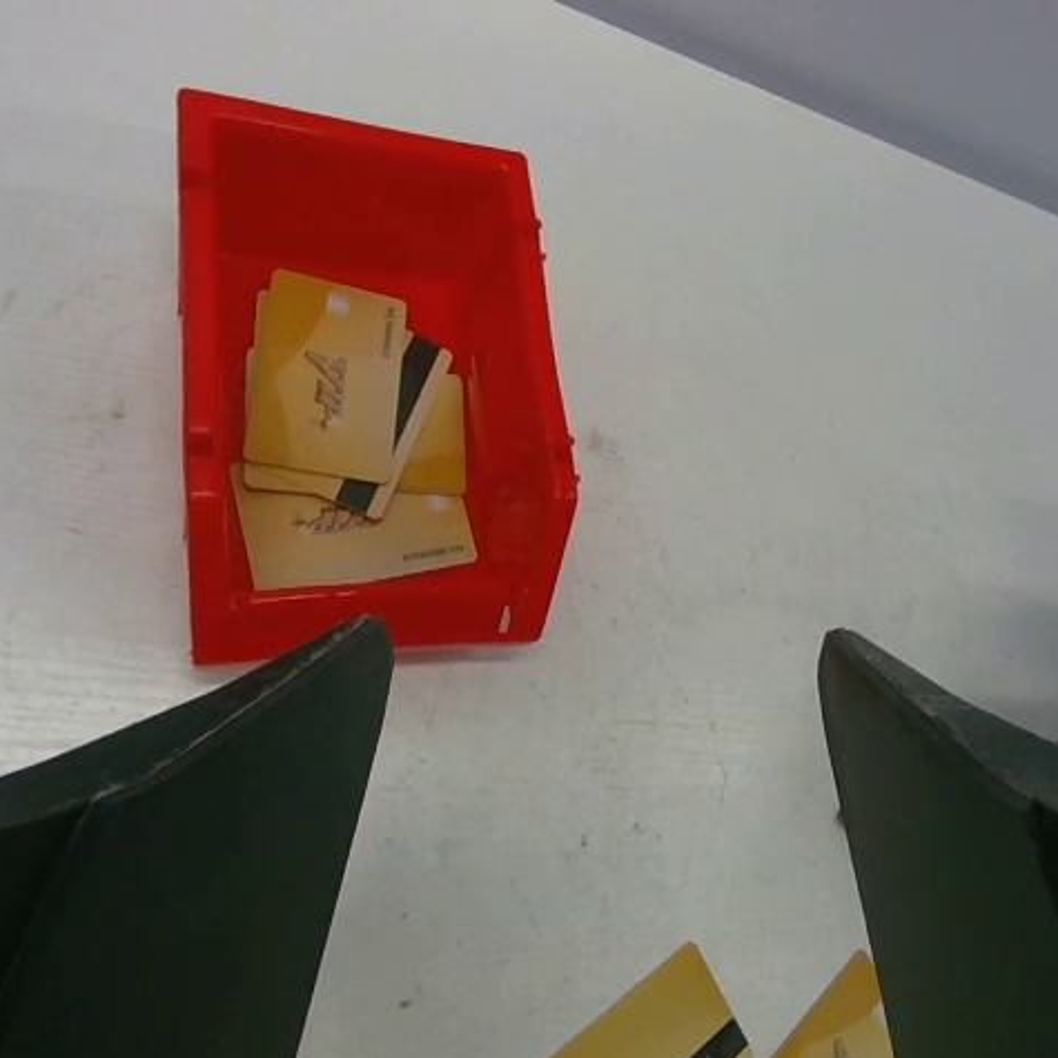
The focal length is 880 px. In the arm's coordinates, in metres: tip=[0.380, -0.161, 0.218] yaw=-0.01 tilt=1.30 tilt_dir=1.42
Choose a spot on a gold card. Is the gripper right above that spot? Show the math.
Gold card: at (301, 540)
Where the gripper would land: (366, 769)
Error right in the image ≈ -0.035 m
Error up in the image ≈ 0.081 m
Image right, in the arm's axes = (cos(yaw), sin(yaw)) = (cos(-0.01), sin(-0.01)) = (1.000, -0.010)
Image up, in the arm's axes = (-sin(yaw), cos(yaw)) = (0.010, 1.000)
Move = error right * image right + error up * image up = -0.035 * (1.000, -0.010) + 0.081 * (0.010, 1.000) = (-0.034, 0.081) m
Goal = tip + move = (0.380, -0.161) + (-0.034, 0.081) = (0.346, -0.080) m
Distance to move = sqrt((-0.034)^2 + 0.081^2) = 0.088 m
Lined up (within 0.02 m)? 0.088 >= 0.02, so no
